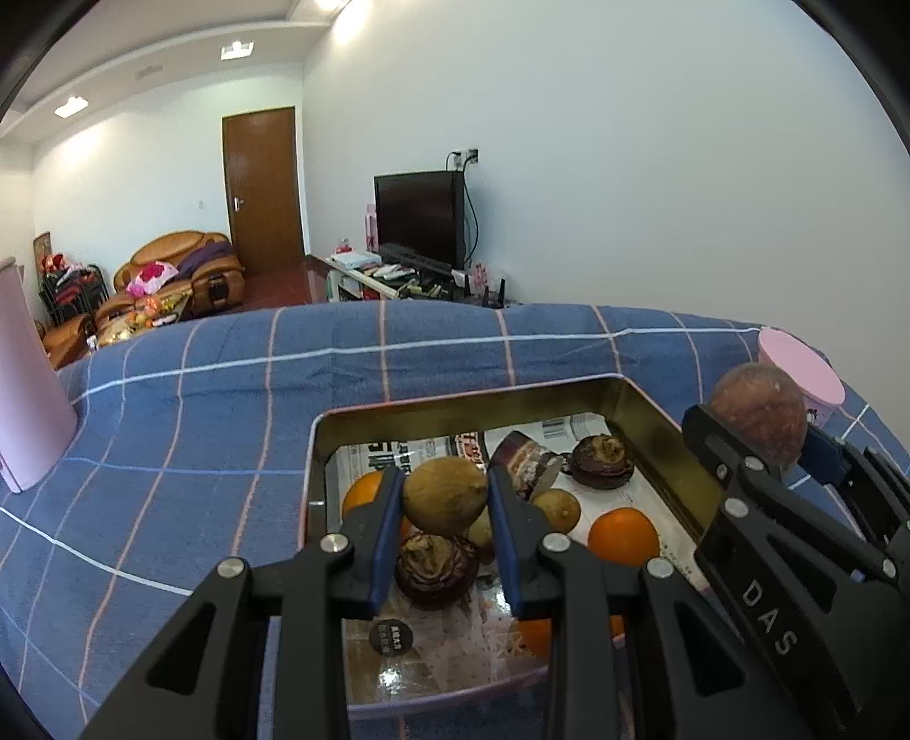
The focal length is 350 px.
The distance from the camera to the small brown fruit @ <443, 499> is 10 cm.
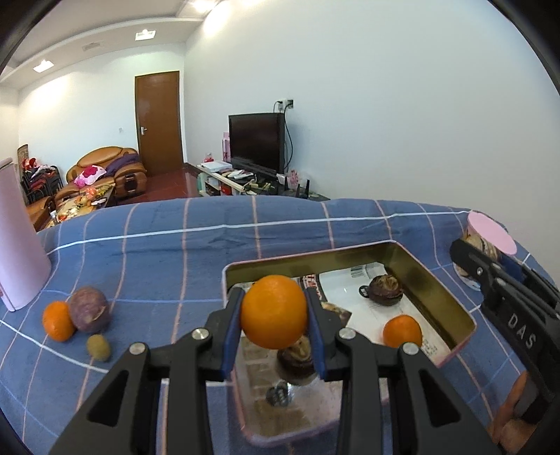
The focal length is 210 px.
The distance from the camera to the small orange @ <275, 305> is 10 cm.
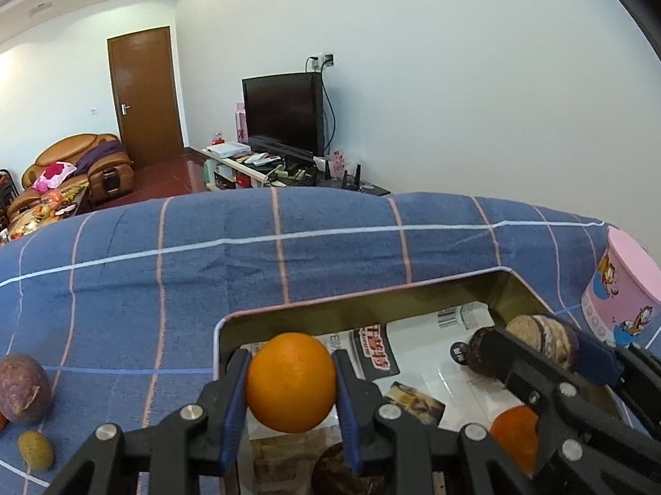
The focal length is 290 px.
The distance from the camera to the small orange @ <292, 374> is 10 cm.
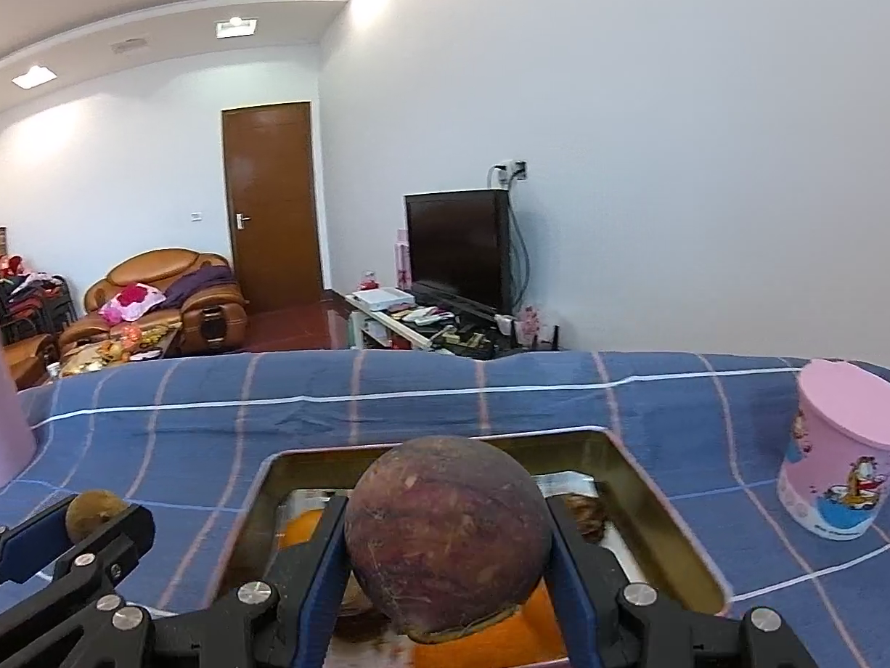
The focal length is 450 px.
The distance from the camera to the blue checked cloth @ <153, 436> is 31 cm.
